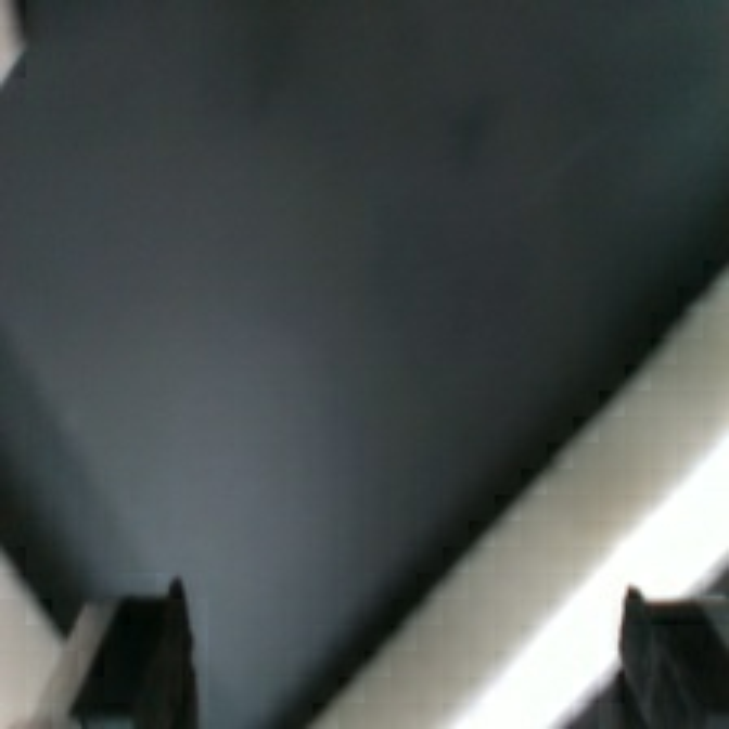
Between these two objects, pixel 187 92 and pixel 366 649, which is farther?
pixel 366 649

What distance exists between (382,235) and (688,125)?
0.089 metres

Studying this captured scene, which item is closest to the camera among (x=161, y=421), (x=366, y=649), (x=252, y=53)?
(x=252, y=53)

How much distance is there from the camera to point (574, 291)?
155 mm

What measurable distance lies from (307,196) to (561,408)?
87 mm

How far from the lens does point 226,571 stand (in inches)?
6.62

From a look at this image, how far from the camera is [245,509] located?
16.4 cm

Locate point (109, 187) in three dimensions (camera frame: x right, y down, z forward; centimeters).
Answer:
(-7.1, -2.6, 14.0)

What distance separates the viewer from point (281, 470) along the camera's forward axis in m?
0.162

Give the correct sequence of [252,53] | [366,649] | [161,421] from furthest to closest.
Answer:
[366,649], [161,421], [252,53]

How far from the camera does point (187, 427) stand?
0.157m

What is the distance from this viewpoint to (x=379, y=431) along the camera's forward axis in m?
0.161

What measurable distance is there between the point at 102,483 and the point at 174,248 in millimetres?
49

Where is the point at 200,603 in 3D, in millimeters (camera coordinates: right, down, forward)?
(-56, 45, 170)

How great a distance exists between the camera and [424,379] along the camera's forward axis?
0.158 metres

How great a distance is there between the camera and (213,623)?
0.564 ft

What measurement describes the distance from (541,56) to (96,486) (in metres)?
0.149

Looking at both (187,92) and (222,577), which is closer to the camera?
(187,92)

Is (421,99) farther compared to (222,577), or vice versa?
(222,577)

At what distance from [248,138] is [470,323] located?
0.071m

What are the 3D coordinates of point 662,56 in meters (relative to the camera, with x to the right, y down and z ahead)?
(0.081, -0.047, 0.142)

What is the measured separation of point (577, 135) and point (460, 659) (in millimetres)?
92

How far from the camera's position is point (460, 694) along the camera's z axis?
14.9 cm
